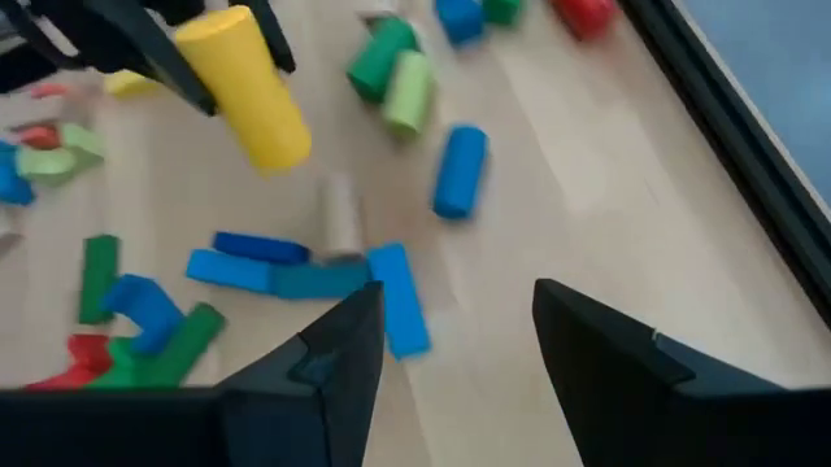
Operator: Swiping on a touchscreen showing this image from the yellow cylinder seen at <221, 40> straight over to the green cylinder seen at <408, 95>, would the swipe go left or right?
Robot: right
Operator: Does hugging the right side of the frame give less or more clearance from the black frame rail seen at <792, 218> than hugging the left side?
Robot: less
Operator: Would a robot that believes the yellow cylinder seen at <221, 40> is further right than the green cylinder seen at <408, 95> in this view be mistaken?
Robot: yes
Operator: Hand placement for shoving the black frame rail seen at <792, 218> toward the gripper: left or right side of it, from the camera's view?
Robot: right
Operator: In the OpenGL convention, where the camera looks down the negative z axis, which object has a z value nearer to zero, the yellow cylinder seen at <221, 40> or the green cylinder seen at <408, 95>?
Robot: the yellow cylinder
